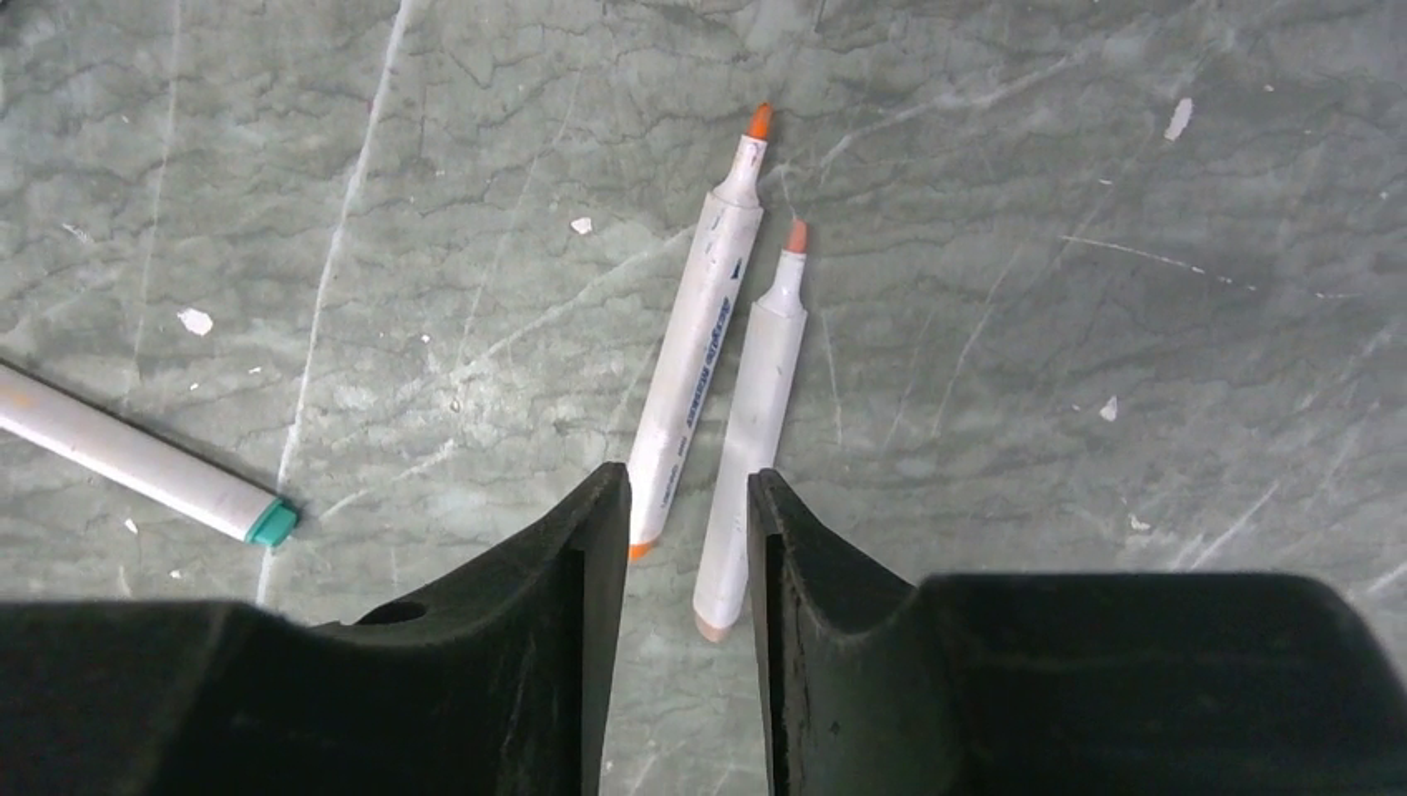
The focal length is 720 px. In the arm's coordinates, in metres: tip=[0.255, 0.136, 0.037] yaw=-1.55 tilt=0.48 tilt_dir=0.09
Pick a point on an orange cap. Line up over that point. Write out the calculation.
Orange cap: pixel (759, 125)
Spot straight below the gripper: (696, 433)
Offset right in the image ≈ 0.013 m
Offset up in the image ≈ 0.069 m
Image right, in the arm's axes = (cos(yaw), sin(yaw)) = (cos(-1.55), sin(-1.55)) = (0.021, -1.000)
Image up, in the arm's axes = (-sin(yaw), cos(yaw)) = (1.000, 0.021)
Move = offset right · image right + offset up · image up = 0.013 · (0.021, -1.000) + 0.069 · (1.000, 0.021) = (0.069, -0.012) m
Target = tip + move = (0.255, 0.136) + (0.069, -0.012) = (0.324, 0.124) m
Length of the move = √(0.069² + (-0.012)²) = 0.070 m
Lined up before the move (within 0.02 m)? 0.070 ≥ 0.02, so no
